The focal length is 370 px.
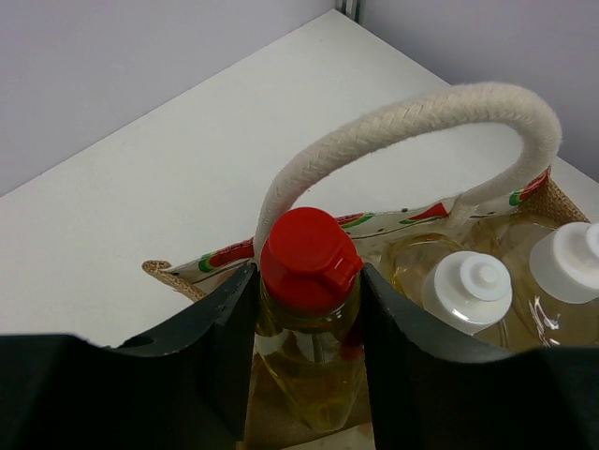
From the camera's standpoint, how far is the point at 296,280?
0.110m

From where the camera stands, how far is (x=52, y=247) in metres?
0.349

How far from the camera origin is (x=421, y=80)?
45.1 cm

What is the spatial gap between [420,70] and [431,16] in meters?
0.066

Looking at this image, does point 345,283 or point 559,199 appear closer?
point 345,283

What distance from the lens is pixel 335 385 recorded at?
0.522ft

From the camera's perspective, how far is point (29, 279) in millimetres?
334

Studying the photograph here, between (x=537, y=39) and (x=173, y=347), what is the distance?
460mm

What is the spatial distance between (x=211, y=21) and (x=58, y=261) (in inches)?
11.75

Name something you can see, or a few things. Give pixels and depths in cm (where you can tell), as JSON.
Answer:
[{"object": "yellow bottle", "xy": [309, 375], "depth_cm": 15.1}, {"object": "canvas bag", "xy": [202, 268], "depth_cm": 17.8}, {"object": "white rope handle", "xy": [411, 122]}]

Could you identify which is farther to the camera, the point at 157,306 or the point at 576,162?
the point at 576,162

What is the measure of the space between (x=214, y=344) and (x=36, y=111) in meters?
0.375

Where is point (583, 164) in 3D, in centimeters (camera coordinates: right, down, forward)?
(31.7, -6.9, 41.0)

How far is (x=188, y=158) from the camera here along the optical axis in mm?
396

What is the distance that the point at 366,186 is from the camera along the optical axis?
0.378m

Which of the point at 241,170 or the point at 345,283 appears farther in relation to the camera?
the point at 241,170

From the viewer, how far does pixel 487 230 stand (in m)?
0.191

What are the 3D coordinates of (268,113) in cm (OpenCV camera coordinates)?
(-4.2, -13.0, 42.6)
